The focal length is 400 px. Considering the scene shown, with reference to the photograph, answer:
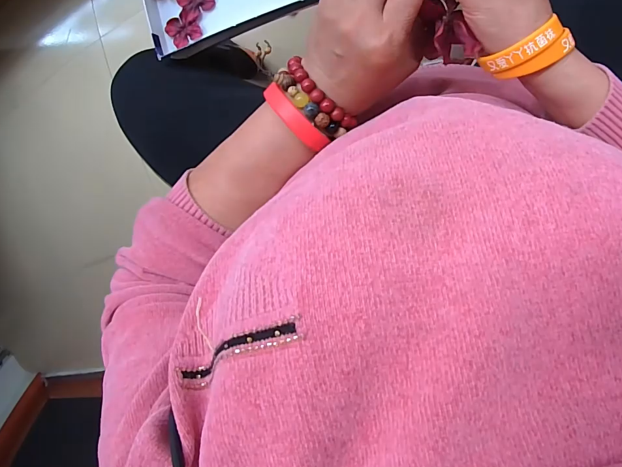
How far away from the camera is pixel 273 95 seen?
273 mm

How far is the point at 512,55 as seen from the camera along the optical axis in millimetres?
195

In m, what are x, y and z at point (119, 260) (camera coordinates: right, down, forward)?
(-0.157, 0.024, 0.297)

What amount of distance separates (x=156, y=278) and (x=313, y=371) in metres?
0.189

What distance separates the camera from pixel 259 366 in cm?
13.8

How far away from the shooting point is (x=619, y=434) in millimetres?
92

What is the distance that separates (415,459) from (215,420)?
0.233ft

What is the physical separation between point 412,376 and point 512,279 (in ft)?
0.164

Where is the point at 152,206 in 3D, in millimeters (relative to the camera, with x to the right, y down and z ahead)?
(-122, -17, 288)

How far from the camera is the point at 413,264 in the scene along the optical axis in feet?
0.485

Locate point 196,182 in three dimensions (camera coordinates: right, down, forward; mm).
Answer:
(-89, -36, 296)

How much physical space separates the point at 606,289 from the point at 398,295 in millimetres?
78

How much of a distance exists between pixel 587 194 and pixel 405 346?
92 millimetres

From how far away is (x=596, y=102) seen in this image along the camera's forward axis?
7.57 inches

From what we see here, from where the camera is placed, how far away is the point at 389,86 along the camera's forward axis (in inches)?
10.02

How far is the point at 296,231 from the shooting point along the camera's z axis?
163 millimetres

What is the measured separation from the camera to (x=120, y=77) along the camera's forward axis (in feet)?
1.597
